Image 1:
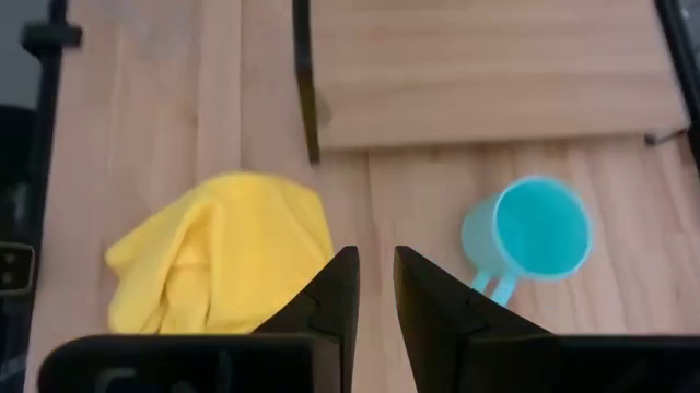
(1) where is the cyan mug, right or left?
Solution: Right.
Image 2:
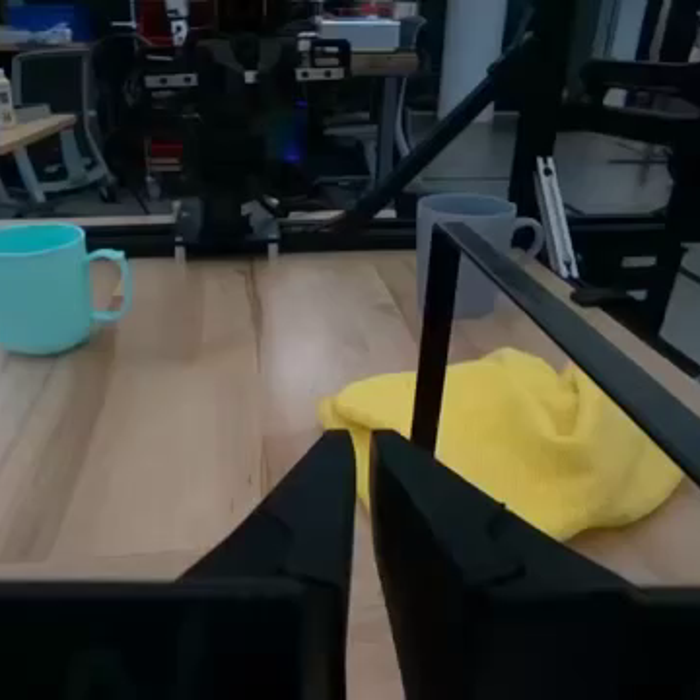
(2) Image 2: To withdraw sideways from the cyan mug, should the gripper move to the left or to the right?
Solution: Right.
